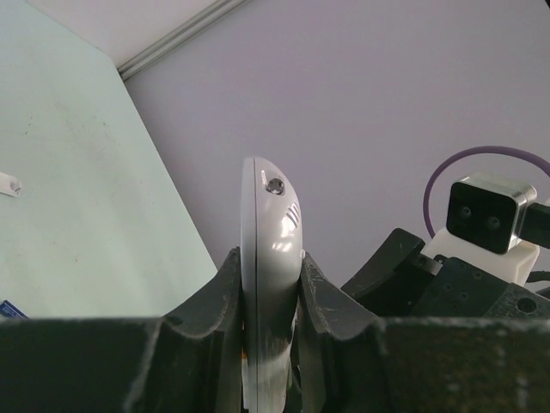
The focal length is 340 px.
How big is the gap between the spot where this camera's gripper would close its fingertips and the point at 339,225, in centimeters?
68.1

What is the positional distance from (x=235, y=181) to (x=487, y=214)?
2.268ft

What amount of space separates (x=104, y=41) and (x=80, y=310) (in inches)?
26.22

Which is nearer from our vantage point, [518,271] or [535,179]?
[518,271]

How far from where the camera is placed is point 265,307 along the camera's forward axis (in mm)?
105

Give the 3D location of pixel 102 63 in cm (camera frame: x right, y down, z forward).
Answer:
(-41.2, -34.3, 78.2)

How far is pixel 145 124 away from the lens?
0.897 m

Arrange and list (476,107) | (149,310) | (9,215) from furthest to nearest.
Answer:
(476,107)
(149,310)
(9,215)

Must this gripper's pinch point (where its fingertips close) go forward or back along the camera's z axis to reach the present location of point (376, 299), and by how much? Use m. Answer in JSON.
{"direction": "forward", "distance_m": 0.064}

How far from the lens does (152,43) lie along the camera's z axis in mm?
861

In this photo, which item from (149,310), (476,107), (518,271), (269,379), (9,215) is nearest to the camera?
(269,379)

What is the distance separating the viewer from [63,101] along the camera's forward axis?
560 mm

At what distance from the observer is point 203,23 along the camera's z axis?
847 millimetres

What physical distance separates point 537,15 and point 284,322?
965 millimetres

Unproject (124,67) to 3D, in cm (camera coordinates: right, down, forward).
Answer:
(-40.7, -37.5, 88.2)

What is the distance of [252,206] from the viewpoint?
0.102m

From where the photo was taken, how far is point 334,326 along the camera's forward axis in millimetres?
74

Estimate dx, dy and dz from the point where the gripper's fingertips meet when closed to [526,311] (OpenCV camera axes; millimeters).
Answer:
(130, 35, 22)

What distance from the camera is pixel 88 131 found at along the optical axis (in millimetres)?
587

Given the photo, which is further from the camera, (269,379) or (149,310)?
(149,310)

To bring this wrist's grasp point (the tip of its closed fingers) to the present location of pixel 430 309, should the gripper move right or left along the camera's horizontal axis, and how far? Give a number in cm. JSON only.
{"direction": "right", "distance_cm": 9.5}

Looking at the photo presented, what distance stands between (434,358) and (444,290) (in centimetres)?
19.6

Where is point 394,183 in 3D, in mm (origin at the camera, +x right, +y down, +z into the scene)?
(274, -60, 791)

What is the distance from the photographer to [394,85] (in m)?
0.790

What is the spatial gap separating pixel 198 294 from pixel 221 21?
0.927 m

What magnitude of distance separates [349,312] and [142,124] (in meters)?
0.845

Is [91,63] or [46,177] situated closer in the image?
[46,177]
